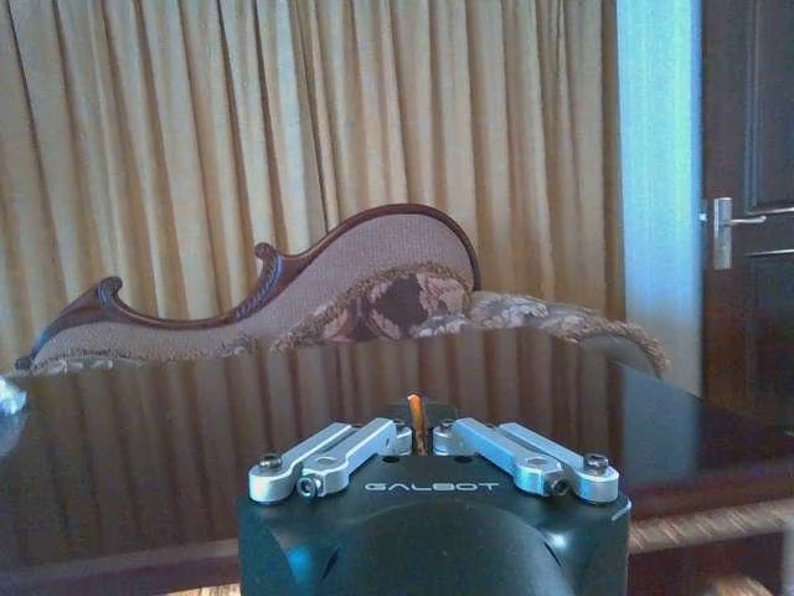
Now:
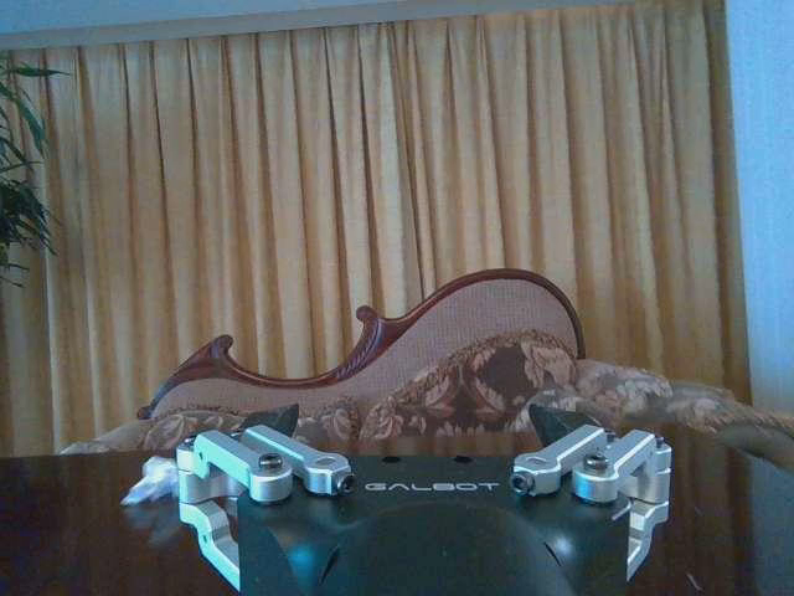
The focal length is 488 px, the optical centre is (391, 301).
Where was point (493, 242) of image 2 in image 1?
[396, 179]
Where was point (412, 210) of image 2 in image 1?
[314, 145]
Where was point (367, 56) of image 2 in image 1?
out of view
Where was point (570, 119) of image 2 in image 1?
[471, 55]
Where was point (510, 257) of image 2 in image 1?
[413, 193]
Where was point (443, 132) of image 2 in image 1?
[344, 63]
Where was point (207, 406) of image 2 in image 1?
[95, 351]
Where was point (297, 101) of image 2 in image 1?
[183, 21]
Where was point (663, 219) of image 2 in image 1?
[557, 158]
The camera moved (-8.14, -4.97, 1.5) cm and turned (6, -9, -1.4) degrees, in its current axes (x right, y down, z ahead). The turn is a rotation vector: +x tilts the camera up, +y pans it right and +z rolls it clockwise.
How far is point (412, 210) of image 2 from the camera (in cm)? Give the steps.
Match in image 1: (314, 145)
Lens distortion: small
Corrected for the turn = (314, 145) rotated by (-6, 9, 1.4) degrees = (395, 200)
Disparity in x = 395 - 412 = -17 px
Pixels from centre = 395 - 391 = 4 px
Depth = (focal length * move right - pixels from centre * move ahead) / disparity = (488 * (-8.14) - 4 * 1.5) / (-17) = (-3972.32 - 6) / (-17) = -3978.32 / (-17) = 234.0 cm
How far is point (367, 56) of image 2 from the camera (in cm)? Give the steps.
Match in image 1: out of view, so can't triangulate
Estimated depth ~ 234.3 cm
